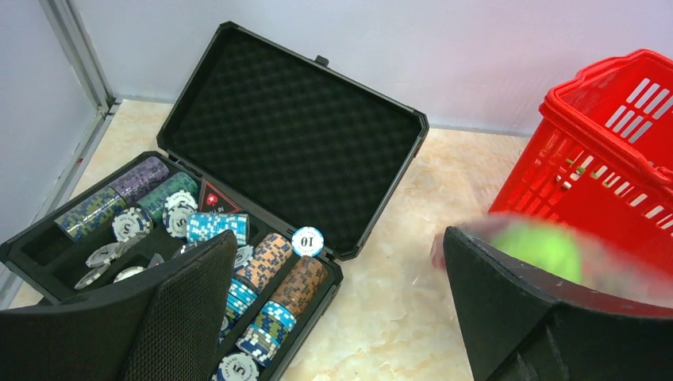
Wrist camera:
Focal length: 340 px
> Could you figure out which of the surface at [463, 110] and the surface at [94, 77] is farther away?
the surface at [463, 110]
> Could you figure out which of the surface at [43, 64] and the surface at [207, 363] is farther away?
the surface at [43, 64]
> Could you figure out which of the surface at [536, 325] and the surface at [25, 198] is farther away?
the surface at [25, 198]
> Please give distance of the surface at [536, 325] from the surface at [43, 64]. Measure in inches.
roughly 26.6 inches
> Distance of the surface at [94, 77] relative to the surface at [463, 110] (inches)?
roughly 28.1 inches
